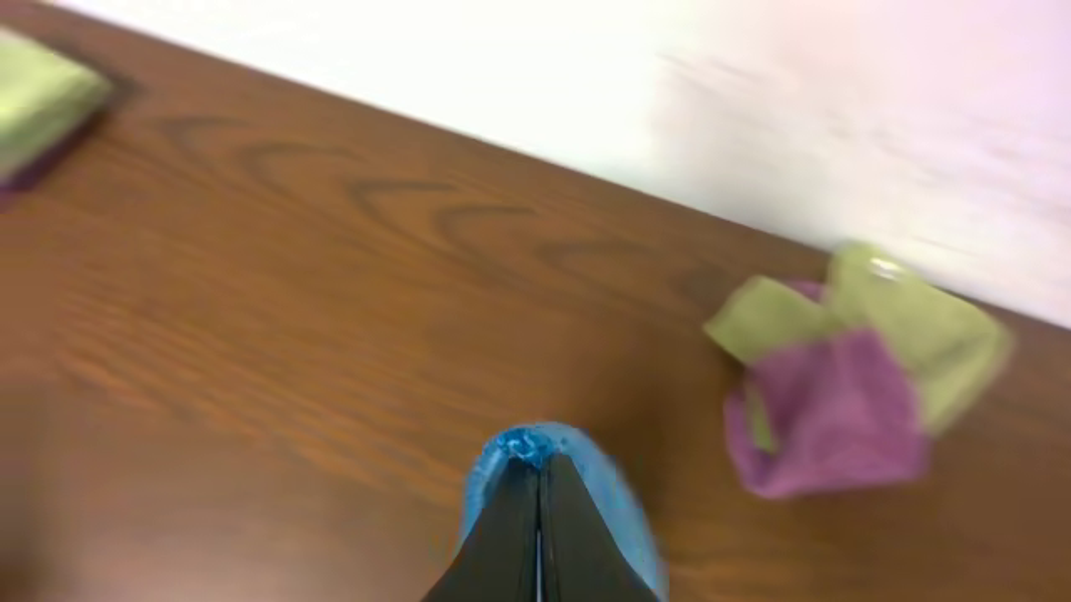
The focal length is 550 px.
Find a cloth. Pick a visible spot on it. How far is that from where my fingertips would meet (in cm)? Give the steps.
Where the fingertips would meet: pixel (529, 497), depth ≈ 9.5 cm
Cloth: pixel (834, 390), depth ≈ 43.9 cm
Ahead = object depth - fingertip depth = 43.9 - 9.5 = 34.4 cm
Right of the fingertips ≈ 24.7 cm
Down from the fingertips ≈ 4.0 cm
Distance = √(ahead² + right² + down²) = √(34.4² + 24.7² + 4.0²) = 42.5 cm
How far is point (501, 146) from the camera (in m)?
0.569
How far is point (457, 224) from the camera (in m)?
0.523
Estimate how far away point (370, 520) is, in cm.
40.8
